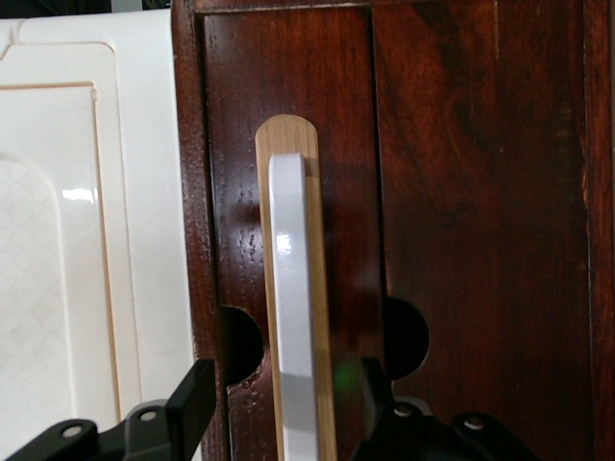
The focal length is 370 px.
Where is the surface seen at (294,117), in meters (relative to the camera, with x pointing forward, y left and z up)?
(0.170, 0.007, 0.054)

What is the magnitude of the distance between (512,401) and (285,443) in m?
0.11

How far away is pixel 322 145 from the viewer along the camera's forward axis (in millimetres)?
173

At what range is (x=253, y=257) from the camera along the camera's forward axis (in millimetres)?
180

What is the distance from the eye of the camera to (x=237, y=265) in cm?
18.0

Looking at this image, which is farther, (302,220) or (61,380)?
(61,380)

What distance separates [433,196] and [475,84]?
54mm

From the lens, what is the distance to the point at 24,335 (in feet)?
0.60

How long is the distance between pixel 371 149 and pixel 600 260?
0.12 metres

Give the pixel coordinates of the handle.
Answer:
[290, 270]

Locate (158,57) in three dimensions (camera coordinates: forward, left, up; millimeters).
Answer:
(174, 71, 84)

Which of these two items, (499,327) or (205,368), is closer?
(205,368)

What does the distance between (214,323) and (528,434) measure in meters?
0.16

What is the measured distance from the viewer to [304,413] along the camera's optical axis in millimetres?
151

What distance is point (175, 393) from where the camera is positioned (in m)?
0.12

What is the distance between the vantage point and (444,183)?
0.570 ft

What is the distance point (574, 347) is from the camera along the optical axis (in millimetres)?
179
